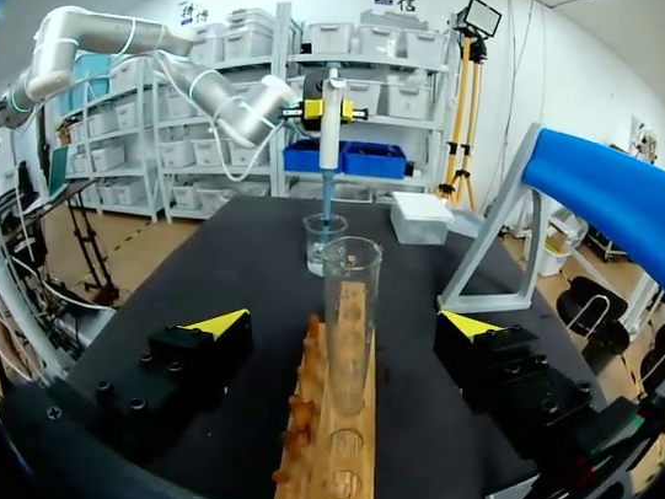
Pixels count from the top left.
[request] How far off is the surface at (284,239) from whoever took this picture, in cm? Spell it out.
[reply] Fifty-one centimetres.
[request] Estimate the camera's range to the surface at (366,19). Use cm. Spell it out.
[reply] One hundred fifty-three centimetres.
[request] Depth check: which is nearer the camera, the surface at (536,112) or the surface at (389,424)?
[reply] The surface at (389,424).
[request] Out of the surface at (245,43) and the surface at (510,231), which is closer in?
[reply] The surface at (245,43).
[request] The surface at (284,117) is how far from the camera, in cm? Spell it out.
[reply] Thirty-seven centimetres.
